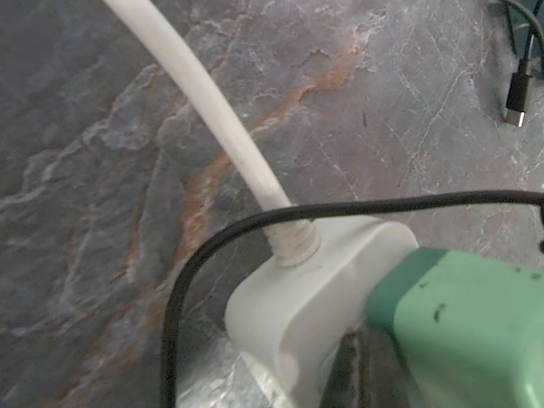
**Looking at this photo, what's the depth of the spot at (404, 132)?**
Approximately 0.143 m.

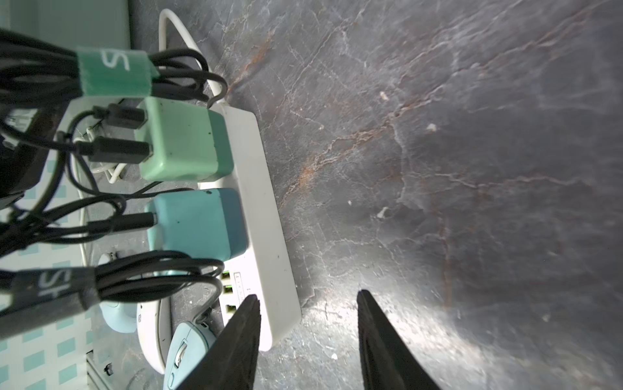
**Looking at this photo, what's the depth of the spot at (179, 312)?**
Approximately 0.265 m.

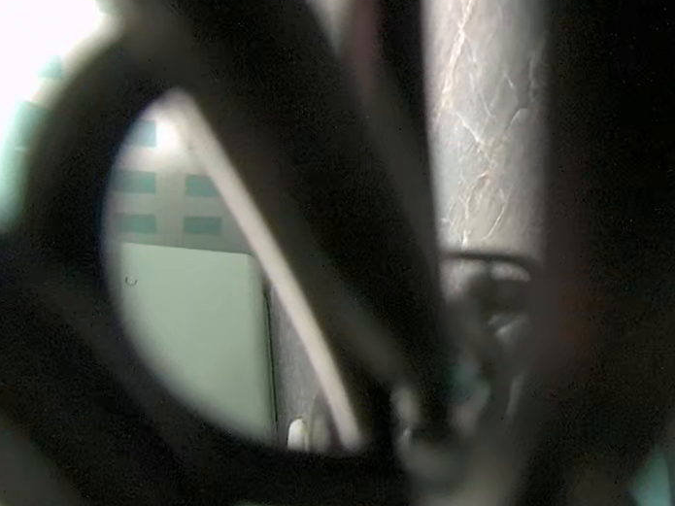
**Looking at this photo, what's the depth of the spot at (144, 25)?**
Approximately 0.063 m.

